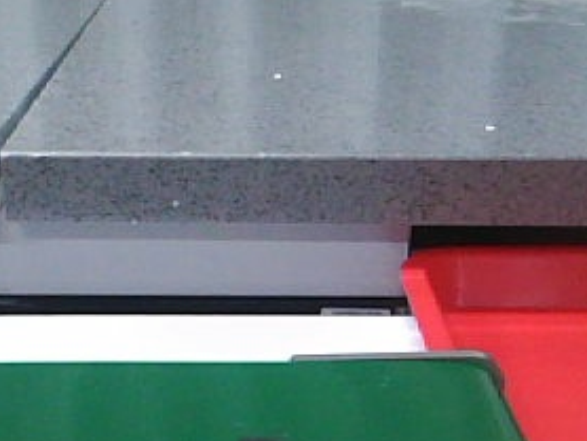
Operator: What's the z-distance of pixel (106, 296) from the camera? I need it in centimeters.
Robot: 57.4 cm
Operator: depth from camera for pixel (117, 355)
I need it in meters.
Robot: 0.528 m
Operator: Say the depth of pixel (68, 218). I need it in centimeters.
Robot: 53.5 cm
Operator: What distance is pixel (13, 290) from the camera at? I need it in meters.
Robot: 0.568 m
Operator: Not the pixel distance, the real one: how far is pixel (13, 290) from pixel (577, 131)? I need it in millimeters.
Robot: 320 mm
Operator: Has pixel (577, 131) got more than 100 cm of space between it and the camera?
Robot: no
